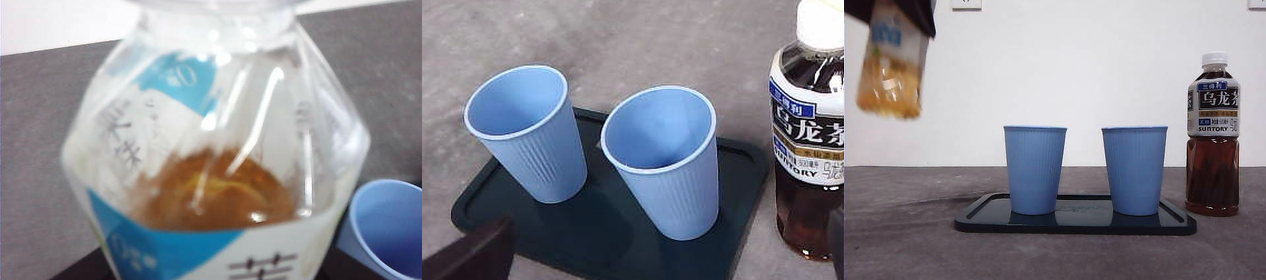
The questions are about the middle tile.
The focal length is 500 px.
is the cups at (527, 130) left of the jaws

yes

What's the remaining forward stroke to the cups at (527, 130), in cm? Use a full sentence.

Looking down the gripper's axis, the fingertips are behind the cups at (527, 130) by 23.9 cm.

